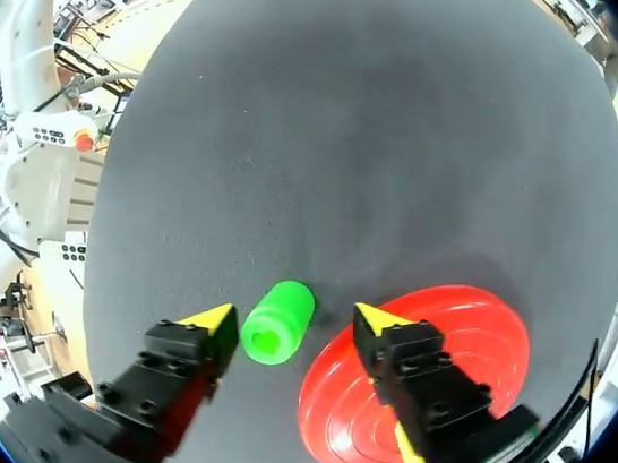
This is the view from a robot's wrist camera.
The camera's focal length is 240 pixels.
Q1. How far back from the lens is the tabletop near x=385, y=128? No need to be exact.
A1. roughly 5 inches

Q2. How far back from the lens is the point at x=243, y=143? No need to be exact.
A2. roughly 5 inches

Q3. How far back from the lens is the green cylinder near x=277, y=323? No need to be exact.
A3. roughly 3 inches

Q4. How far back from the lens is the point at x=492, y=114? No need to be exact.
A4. roughly 5 inches

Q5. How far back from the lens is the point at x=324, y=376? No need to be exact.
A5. roughly 4 inches

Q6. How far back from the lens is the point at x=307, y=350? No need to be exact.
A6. roughly 5 inches

